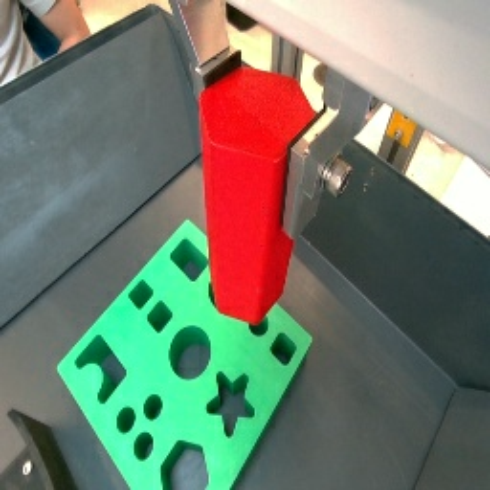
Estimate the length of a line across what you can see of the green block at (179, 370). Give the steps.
True size: about 23.0 cm
Edge pixels: (108, 308), (257, 439)
Size in the image = sqrt((257 - 108)^2 + (439 - 308)^2) = 198 px
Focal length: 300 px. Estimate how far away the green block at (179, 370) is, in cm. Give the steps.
Distance = focal length * true size / size in the image = 300 * 23.0 / 198 = 34.8 cm
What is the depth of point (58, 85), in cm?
47.0
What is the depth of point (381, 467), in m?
0.36
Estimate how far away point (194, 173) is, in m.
0.57
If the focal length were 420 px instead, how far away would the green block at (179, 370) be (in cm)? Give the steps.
Distance = focal length * true size / size in the image = 420 * 23.0 / 198 = 48.8 cm
